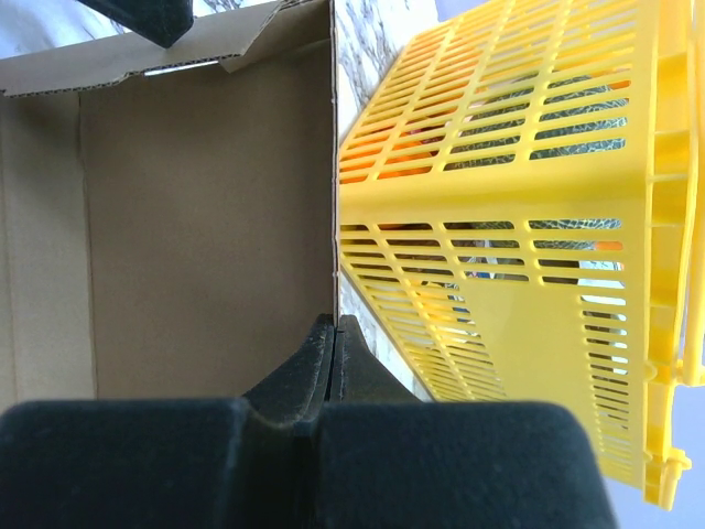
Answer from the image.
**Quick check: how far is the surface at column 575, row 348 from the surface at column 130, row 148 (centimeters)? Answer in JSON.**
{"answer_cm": 28.2}

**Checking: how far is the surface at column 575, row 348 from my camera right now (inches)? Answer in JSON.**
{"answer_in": 11.2}

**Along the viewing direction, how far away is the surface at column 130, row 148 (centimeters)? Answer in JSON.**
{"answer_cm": 17.5}

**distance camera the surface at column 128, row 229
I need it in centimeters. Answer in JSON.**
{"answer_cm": 18.2}

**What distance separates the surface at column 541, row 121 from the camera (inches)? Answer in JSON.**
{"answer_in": 9.0}

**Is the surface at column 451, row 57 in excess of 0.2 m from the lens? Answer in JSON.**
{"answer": true}

